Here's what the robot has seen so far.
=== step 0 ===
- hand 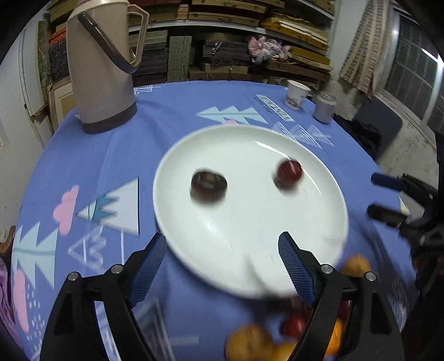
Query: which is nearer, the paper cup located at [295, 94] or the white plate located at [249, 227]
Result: the white plate
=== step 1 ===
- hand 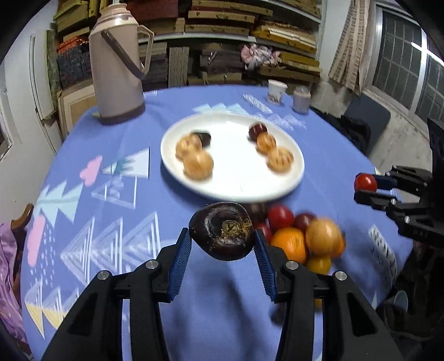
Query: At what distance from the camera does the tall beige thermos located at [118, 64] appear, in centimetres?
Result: 28.6 centimeters
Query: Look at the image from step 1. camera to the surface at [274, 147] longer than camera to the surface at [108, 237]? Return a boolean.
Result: true
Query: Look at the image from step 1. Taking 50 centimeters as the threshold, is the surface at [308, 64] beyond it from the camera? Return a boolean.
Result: true
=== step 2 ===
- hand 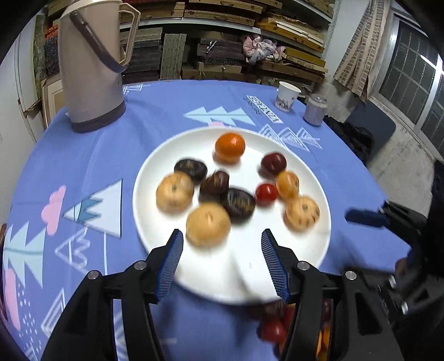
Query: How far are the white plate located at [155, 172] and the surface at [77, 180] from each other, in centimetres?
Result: 15.2 centimeters
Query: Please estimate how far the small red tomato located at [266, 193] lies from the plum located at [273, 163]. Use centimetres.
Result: 5.3 centimeters
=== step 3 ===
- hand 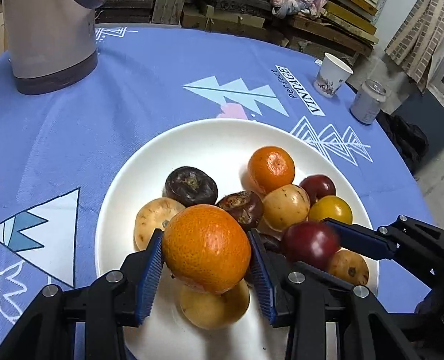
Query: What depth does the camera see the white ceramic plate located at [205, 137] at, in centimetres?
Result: 21.6 centimeters
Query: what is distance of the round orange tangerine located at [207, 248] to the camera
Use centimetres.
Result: 9.3 centimeters
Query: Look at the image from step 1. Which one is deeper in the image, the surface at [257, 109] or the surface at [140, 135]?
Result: the surface at [257, 109]
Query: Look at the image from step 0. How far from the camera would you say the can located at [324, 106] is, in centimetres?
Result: 40.0 centimeters
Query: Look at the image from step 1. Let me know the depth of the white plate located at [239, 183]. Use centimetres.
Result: 26.4 centimeters
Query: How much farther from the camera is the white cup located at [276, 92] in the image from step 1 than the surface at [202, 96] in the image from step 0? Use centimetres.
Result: 9.2 centimeters
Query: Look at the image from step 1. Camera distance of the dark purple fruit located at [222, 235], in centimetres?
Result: 10.9 centimeters
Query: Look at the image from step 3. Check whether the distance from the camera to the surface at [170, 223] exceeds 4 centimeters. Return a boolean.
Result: true
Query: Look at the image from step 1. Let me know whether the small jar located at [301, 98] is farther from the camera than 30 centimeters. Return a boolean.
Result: true
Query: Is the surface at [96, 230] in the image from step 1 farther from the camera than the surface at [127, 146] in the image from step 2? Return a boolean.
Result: false
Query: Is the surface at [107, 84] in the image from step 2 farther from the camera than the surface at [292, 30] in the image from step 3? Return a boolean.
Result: false
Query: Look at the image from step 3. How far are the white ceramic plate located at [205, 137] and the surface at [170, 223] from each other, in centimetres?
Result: 12.6 centimeters
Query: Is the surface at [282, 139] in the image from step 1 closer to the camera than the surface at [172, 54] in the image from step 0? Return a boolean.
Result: true
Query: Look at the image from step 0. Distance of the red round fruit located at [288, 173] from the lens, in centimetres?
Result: 21.7 centimeters
